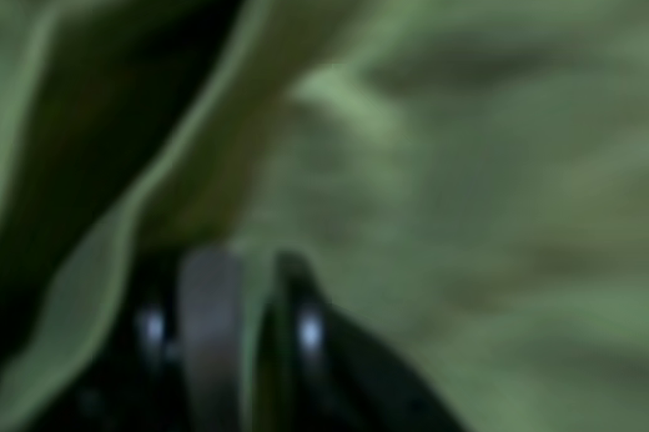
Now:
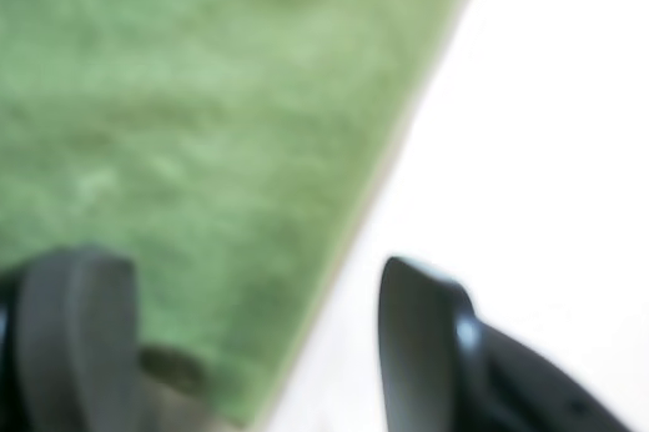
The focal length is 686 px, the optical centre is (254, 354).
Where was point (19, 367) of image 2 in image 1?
on the gripper
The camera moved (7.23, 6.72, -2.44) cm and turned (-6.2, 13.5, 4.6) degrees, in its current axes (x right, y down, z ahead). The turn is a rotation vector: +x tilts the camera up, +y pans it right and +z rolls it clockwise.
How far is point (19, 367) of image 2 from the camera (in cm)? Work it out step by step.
Match in image 1: it moves with the camera, so can't triangulate
Depth ≈ 8.2 cm
